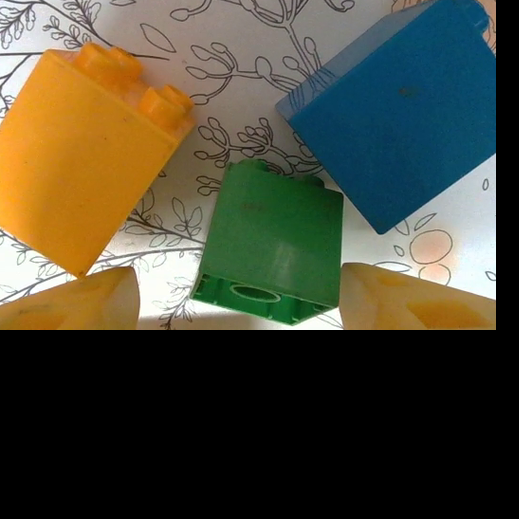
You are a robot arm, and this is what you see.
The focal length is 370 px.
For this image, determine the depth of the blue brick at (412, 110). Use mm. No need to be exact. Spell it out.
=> seventy-one millimetres
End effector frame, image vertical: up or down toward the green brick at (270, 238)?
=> up
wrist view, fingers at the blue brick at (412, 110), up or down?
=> up
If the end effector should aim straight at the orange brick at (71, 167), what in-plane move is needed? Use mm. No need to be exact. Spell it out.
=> left: thirty-four millimetres / up: thirty-six millimetres
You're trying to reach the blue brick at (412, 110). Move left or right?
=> right
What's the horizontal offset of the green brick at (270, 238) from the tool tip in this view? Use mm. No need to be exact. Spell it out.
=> right: seven millimetres
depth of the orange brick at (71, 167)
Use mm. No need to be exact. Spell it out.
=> seventy-five millimetres
